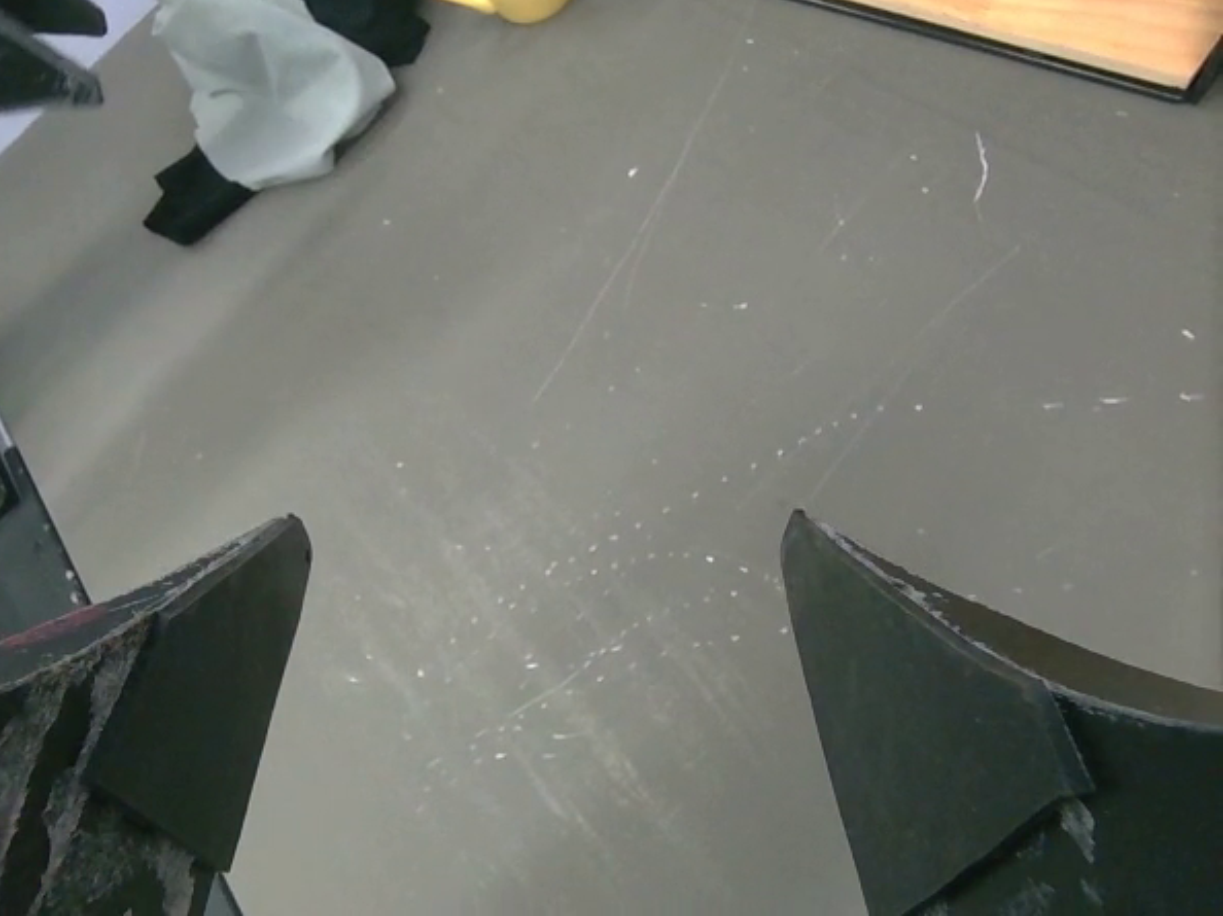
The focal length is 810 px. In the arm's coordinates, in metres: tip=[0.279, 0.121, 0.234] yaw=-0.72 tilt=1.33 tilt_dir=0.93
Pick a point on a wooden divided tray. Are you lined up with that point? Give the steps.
Wooden divided tray: at (1125, 1)
Going straight down, the gripper lands at: (709, 694)
Gap right in the picture ≈ 0.227 m
Gap up in the picture ≈ 0.308 m
Picture right, in the arm's axes = (cos(yaw), sin(yaw)) = (cos(-0.72), sin(-0.72)) = (0.752, -0.659)
Picture up, in the arm's axes = (-sin(yaw), cos(yaw)) = (0.659, 0.752)
Move = gap right × picture right + gap up × picture up = 0.227 × (0.752, -0.659) + 0.308 × (0.659, 0.752) = (0.374, 0.082) m
Target = tip + move = (0.279, 0.121) + (0.374, 0.082) = (0.653, 0.203) m
Distance to move = √(0.374² + 0.082²) = 0.383 m
Lined up (within 0.02 m)? 0.383 ≥ 0.02, so no
